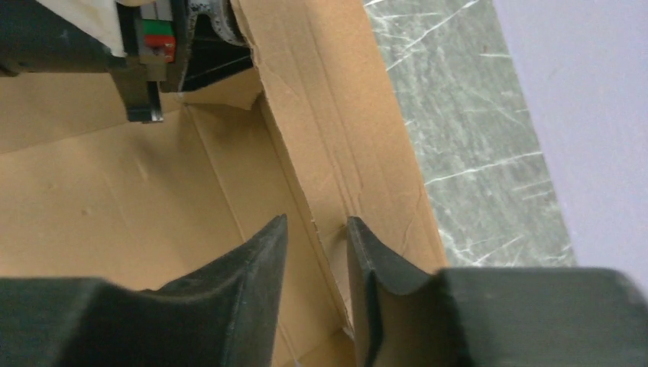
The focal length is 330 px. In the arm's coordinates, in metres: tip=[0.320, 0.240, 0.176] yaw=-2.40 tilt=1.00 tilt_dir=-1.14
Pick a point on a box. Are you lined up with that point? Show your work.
Box: pixel (134, 199)
Spot straight below the gripper: (317, 223)
Offset right in the picture: about -0.088 m
Offset up in the picture: about 0.012 m
Picture right, in the arm's axes = (cos(yaw), sin(yaw)) = (cos(-2.40), sin(-2.40)) = (-0.737, -0.675)
Picture up, in the arm's axes = (-sin(yaw), cos(yaw)) = (0.675, -0.737)
Move = offset right * picture right + offset up * picture up = -0.088 * (-0.737, -0.675) + 0.012 * (0.675, -0.737) = (0.073, 0.051) m
Goal = tip + move = (0.320, 0.240) + (0.073, 0.051) = (0.393, 0.291) m
Distance to move = sqrt(0.073^2 + 0.051^2) = 0.089 m
Lined up (within 0.02 m)? 0.089 >= 0.02, so no
